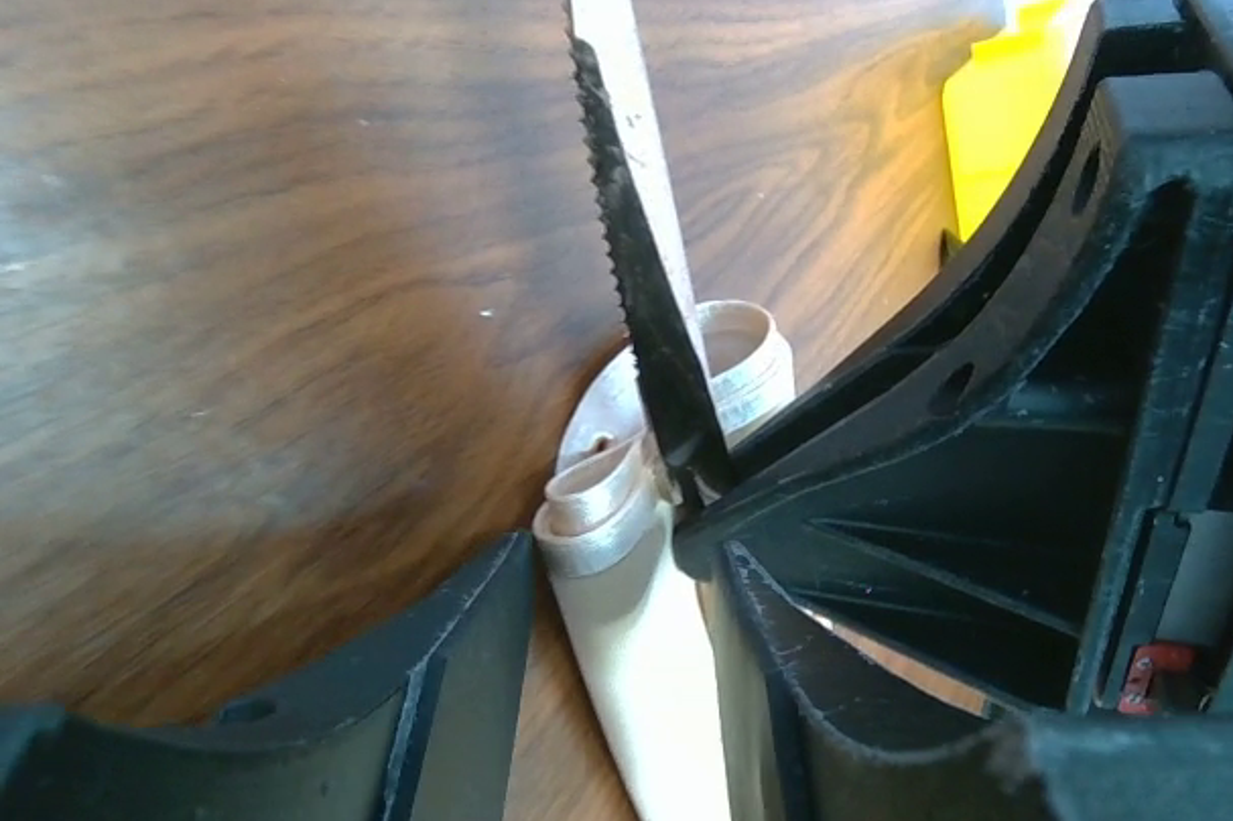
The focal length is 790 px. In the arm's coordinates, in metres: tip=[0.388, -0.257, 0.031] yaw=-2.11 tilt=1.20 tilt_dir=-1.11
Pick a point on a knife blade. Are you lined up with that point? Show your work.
Knife blade: at (634, 277)
Going straight down, the gripper lands at: (602, 554)
Gap right in the picture ≈ -0.011 m, ignoring height (the point only appears right of the landing spot because of the viewpoint)
Gap up in the picture ≈ 0.049 m
Picture right, in the arm's axes = (cos(yaw), sin(yaw)) = (cos(-2.11), sin(-2.11)) = (-0.513, -0.858)
Picture up, in the arm's axes = (-sin(yaw), cos(yaw)) = (0.858, -0.513)
Move = gap right × picture right + gap up × picture up = -0.011 × (-0.513, -0.858) + 0.049 × (0.858, -0.513) = (0.048, -0.016) m
New position = tip + move = (0.388, -0.257) + (0.048, -0.016) = (0.436, -0.273) m
Distance to move = √(0.048² + (-0.016)²) = 0.051 m
Lined up (within 0.02 m)? 0.051 ≥ 0.02, so no
